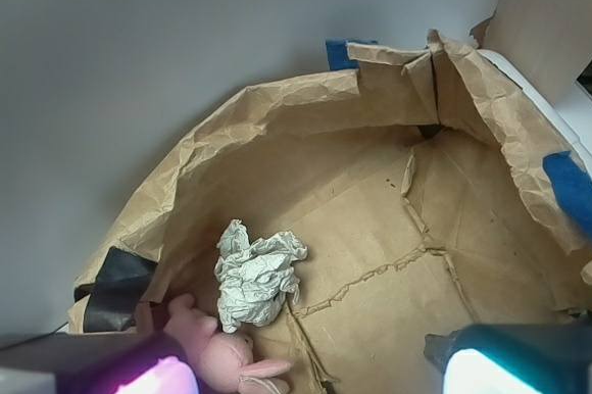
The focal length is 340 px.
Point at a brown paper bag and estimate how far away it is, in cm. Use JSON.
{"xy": [337, 100], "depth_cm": 17.1}
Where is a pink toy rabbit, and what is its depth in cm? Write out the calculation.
Pixel: (230, 350)
Edges: (205, 383), (239, 333)
Span in the image = √((239 − 205)² + (383 − 333)²) = 60 px
Real span ≈ 3.7 cm
Depth = focal length × real span / span in the image = 340 × 3.7 / 60 = 21.0 cm
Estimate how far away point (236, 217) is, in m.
0.25
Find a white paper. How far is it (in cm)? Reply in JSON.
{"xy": [255, 273], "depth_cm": 19.9}
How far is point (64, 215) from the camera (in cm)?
20.4
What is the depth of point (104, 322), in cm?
14.8
